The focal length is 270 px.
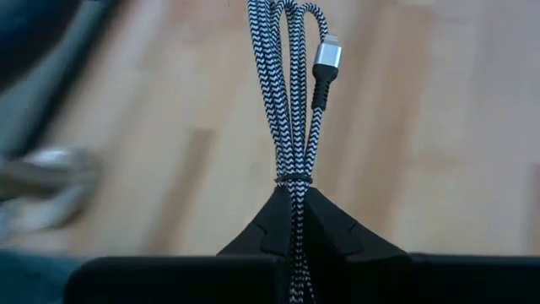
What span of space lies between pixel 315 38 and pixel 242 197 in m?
0.18

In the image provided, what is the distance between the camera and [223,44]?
0.32 metres

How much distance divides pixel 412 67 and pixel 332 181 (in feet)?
0.43

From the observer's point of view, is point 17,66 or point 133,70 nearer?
point 133,70

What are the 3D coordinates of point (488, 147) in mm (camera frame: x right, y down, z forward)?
(174, -6, 216)

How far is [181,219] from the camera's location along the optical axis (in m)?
0.26

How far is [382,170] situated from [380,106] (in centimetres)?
6.0

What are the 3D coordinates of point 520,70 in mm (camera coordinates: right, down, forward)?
(211, -72, 230)

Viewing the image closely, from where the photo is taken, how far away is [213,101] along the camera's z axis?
29.3cm

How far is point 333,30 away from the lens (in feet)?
0.94

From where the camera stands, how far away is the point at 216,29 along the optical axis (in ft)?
1.07

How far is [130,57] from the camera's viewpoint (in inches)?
13.58

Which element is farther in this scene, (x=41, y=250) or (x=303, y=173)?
(x=41, y=250)

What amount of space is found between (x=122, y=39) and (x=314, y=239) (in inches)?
15.46

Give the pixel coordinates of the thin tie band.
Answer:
[294, 179]

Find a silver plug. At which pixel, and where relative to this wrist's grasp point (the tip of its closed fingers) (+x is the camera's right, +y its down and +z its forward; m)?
(326, 57), offset (0.014, -0.062, 0.010)

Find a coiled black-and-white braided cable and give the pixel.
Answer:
(290,110)

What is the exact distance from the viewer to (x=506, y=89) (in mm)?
227

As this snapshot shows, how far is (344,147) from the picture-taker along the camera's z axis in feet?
0.80

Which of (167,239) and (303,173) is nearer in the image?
(303,173)
